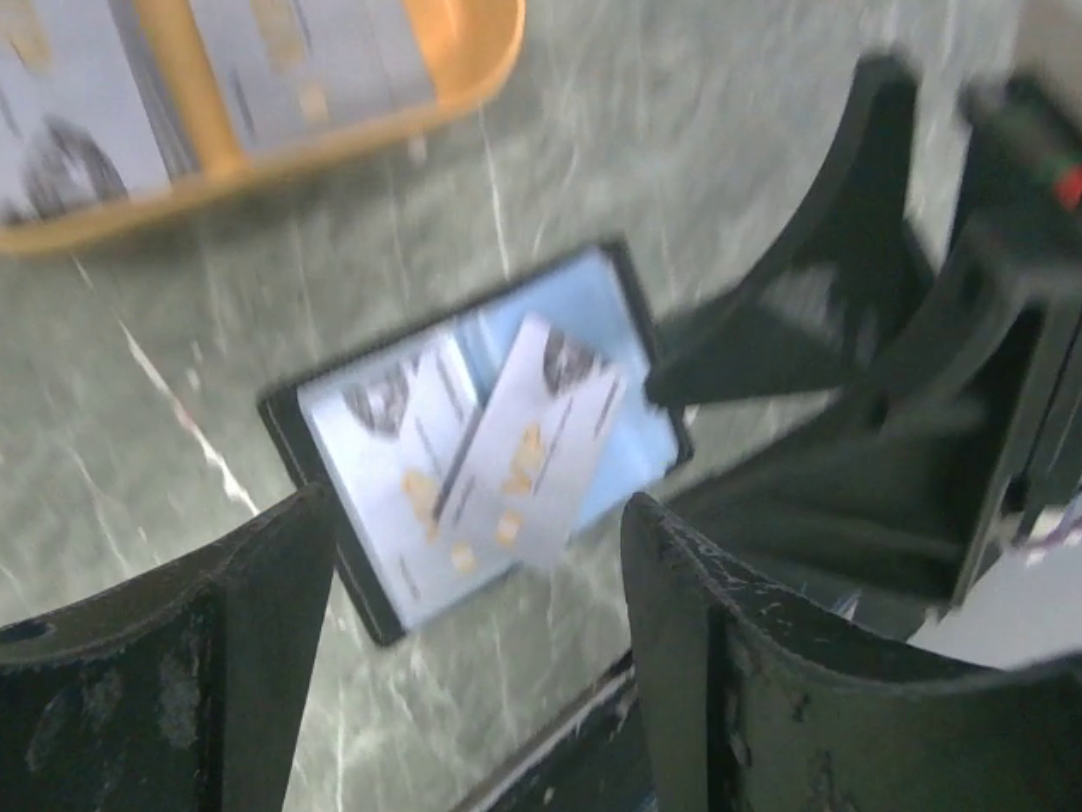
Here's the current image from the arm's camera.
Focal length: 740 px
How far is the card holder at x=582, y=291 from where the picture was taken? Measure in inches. Approx. 11.3 inches
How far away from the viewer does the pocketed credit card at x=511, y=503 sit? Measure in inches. Approx. 10.9 inches
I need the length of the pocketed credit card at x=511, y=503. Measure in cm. Approx. 8.7 centimetres
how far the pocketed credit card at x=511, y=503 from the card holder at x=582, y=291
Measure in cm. Approx. 8.6 centimetres
